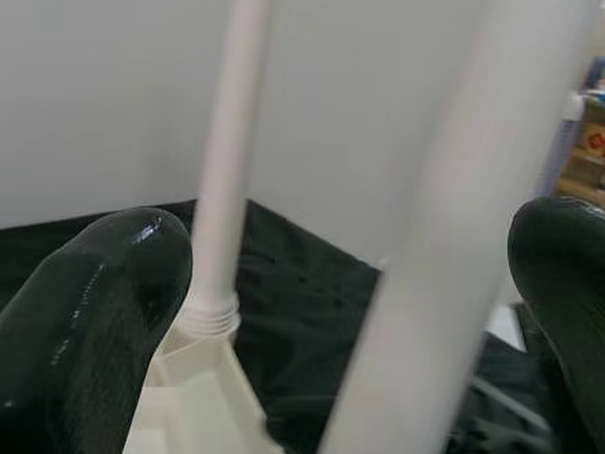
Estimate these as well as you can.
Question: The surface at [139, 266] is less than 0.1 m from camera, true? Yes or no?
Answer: Yes

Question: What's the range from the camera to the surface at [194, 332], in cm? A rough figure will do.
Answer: 43 cm from the camera.

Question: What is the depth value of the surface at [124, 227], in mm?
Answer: The depth is 83 mm.

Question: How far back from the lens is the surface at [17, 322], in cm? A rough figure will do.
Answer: It's roughly 6 cm from the lens.

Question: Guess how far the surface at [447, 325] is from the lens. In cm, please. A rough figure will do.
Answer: Roughly 19 cm.

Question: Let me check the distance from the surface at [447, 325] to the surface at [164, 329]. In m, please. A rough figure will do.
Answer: About 0.12 m apart.

